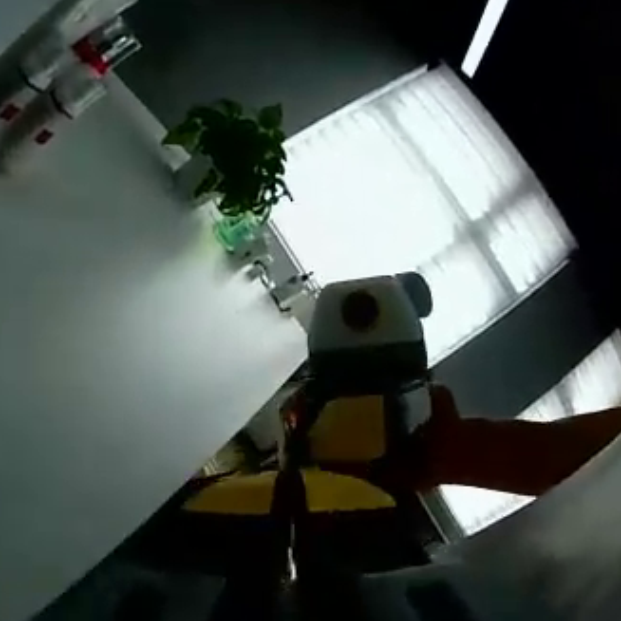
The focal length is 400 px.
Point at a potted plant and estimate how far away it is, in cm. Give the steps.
Position in the image: (234, 166)
Endpoints: (184, 163), (286, 158)
Size in the image = √((286 − 184)² + (163 − 158)²) = 102 px
Actual size ≈ 29.9 cm
Depth = focal length × actual size / size in the image = 400 × 29.9 / 102 = 117.3 cm
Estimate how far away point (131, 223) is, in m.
0.552
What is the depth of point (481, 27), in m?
1.719
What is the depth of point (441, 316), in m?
2.396
